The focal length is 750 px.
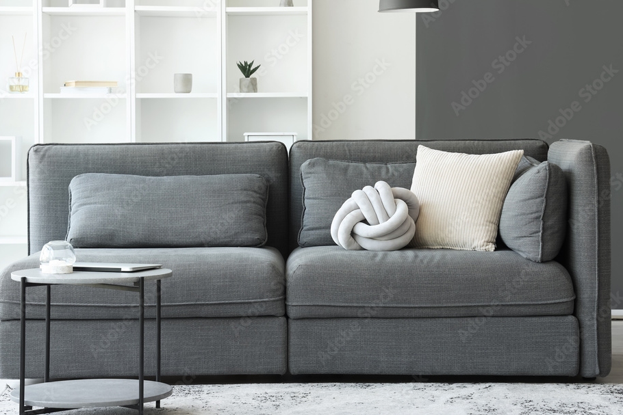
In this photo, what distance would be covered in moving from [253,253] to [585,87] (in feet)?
7.79

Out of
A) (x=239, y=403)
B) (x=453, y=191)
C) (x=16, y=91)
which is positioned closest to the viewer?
(x=239, y=403)

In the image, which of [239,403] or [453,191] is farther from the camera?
[453,191]

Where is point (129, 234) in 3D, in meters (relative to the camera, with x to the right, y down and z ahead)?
(-0.73, 0.11, 3.03)

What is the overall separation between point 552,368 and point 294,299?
938 millimetres

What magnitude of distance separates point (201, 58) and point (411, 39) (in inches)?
47.9

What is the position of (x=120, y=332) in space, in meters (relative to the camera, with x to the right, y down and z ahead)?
(-0.67, 0.44, 2.62)

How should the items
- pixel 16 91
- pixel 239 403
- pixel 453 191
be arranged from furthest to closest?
pixel 16 91, pixel 453 191, pixel 239 403

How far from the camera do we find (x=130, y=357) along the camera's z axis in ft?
8.62

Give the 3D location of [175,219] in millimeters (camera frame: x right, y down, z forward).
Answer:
(-553, 50, 3065)

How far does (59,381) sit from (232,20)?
2514 millimetres

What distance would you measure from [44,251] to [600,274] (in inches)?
72.8

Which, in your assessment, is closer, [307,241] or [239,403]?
[239,403]

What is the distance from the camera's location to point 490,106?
4.24m

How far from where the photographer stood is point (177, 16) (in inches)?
169

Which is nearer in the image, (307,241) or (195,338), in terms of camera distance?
(195,338)

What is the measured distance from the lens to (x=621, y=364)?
9.92 ft

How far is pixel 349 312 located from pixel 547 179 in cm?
86

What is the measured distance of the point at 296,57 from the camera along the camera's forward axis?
439cm

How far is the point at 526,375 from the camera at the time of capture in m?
2.66

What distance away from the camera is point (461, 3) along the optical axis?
4234mm

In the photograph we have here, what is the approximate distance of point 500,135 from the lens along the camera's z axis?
4.25 meters

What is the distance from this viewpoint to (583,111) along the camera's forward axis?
417cm
